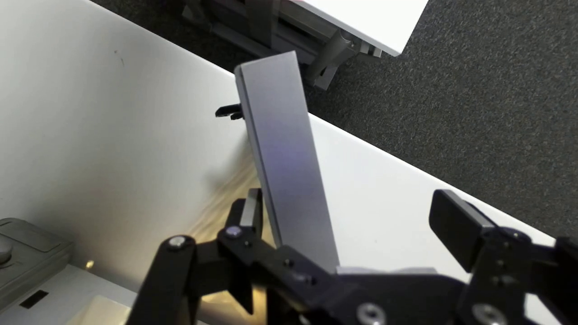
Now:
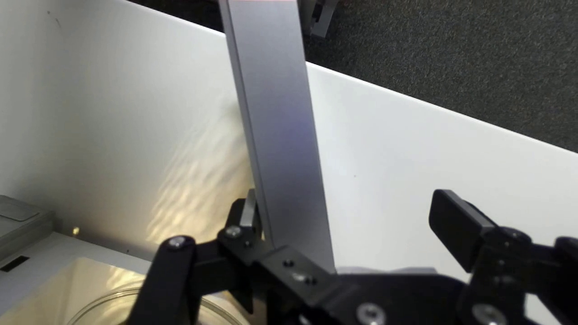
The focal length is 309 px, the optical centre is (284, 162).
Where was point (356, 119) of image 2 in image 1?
[384, 190]
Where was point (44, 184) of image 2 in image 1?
[67, 213]
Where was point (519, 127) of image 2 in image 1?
[488, 196]
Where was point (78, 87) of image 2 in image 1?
[128, 123]
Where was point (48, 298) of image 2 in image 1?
out of view
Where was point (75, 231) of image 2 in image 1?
[88, 264]
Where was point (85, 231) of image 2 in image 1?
[100, 266]
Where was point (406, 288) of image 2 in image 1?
on the gripper
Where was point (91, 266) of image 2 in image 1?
[107, 306]
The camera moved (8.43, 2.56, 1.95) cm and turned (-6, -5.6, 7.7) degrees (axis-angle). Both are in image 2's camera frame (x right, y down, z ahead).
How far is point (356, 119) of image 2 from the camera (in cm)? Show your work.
In image 1: (384, 190)
Lens distortion: small
Corrected for the turn = (384, 190) rotated by (6, 5.6, -7.7) degrees = (419, 142)
Shift in x = 419 − 356 = 63 px
Pixels from centre = 419 − 284 = 135 px
Depth = (focal length × move right − pixels from centre × move ahead) ÷ shift = (309 × 8.43 − 135 × 1.95) ÷ 63 = (2604.87 − 263.25) ÷ 63 = 2341.62 ÷ 63 = 37.2 cm
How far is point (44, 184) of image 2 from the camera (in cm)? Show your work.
In image 1: (67, 213)
Lens distortion: small
Corrected for the turn = (67, 213) rotated by (6, 5.6, -7.7) degrees = (118, 203)
Shift in x = 118 − 44 = 74 px
Pixels from centre = 118 − 284 = -166 px
Depth = (focal length × move right − pixels from centre × move ahead) ÷ shift = (309 × 8.43 − (-166) × 1.95) ÷ 74 = (2604.87 − (-323.7)) ÷ 74 = 2928.57 ÷ 74 = 39.6 cm
